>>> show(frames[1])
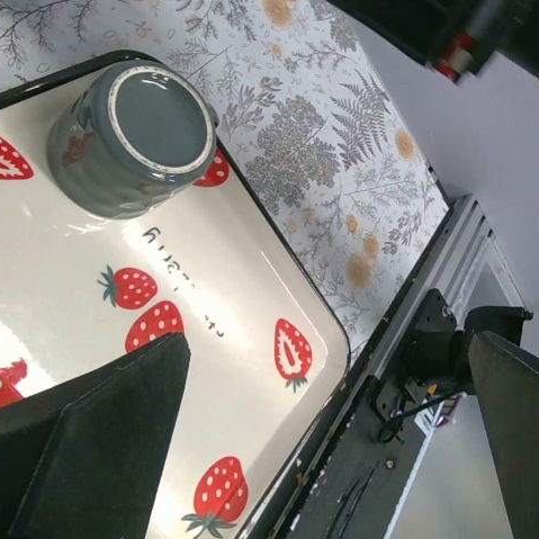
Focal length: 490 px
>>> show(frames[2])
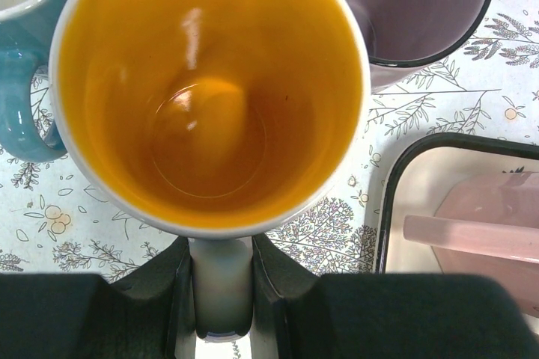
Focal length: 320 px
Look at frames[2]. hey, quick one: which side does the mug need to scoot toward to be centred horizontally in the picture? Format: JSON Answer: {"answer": "right"}
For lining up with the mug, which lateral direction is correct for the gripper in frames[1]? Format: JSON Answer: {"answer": "left"}
